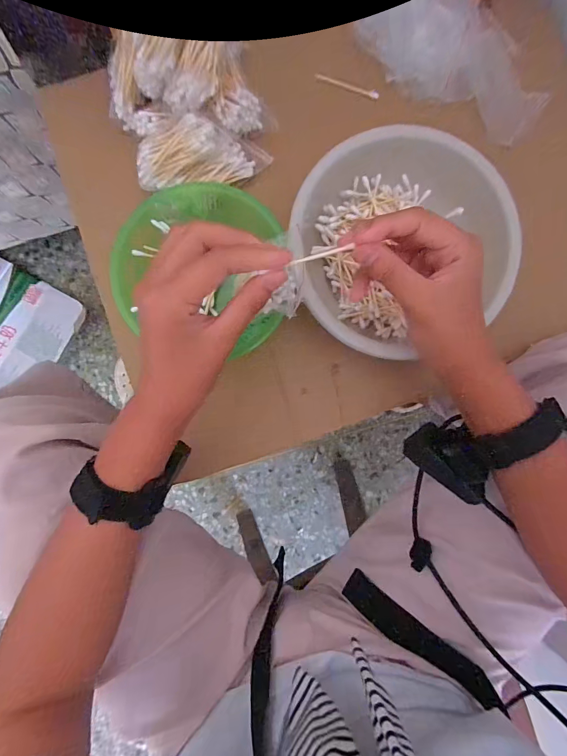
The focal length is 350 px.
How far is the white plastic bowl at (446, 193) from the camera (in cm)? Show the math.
Edge pixels: (404, 124), (404, 361)
Physical span ~ 21.8 cm
Span in pixels = 361 - 124 = 237 px
Depth = focal length * physical span / span in pixels = 350 * 21.8 / 237 = 32.2 cm
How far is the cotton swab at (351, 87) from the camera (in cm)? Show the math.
Edge pixels: (314, 75), (379, 97)
Physical span ~ 7.1 cm
Span in pixels = sqrt((379 - 314)**2 + (97 - 75)**2) = 69 px
Depth = focal length * physical span / span in pixels = 350 * 7.1 / 69 = 36.0 cm
